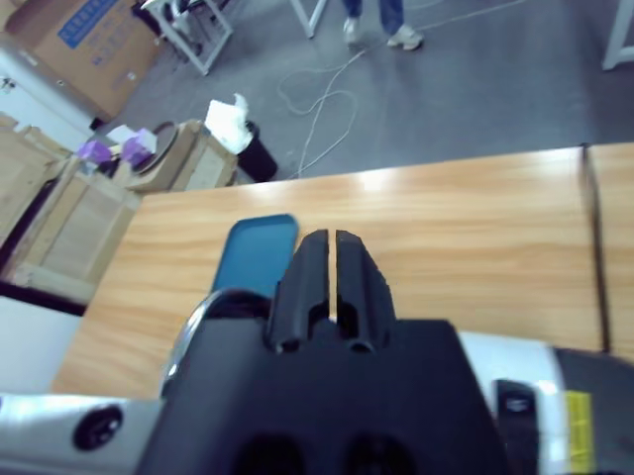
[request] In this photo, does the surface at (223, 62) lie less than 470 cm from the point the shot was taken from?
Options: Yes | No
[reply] Yes
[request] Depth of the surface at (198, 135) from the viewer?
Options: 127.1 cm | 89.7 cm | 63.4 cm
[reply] 127.1 cm
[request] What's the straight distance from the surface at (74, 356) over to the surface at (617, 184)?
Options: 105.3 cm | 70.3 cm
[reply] 105.3 cm
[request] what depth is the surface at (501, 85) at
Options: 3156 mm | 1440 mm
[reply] 1440 mm
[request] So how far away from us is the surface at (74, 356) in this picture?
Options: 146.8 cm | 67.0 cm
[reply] 67.0 cm
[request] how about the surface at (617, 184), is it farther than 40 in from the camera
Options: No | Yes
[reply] No
